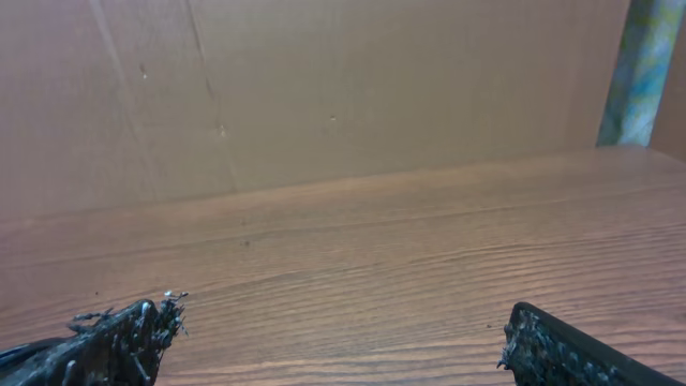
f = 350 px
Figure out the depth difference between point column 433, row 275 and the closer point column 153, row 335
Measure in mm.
286
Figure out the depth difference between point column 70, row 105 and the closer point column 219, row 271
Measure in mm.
139
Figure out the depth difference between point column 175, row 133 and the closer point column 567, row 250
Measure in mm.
210
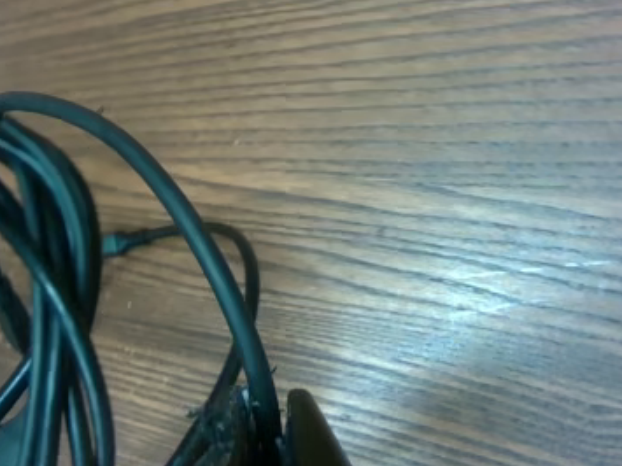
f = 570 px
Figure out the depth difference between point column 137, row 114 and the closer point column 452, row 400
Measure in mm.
65
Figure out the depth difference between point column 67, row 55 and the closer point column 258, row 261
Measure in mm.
55
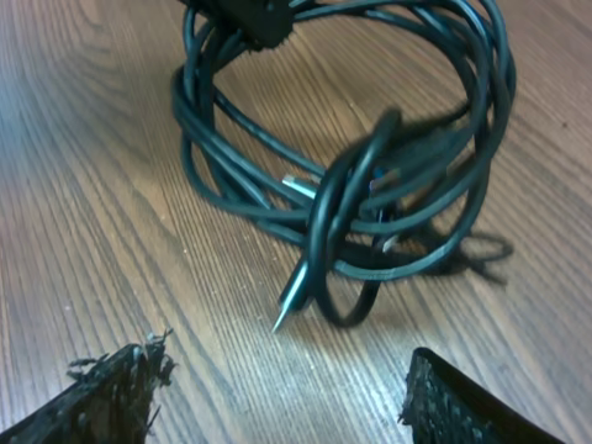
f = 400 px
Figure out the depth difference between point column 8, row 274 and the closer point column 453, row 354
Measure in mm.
41
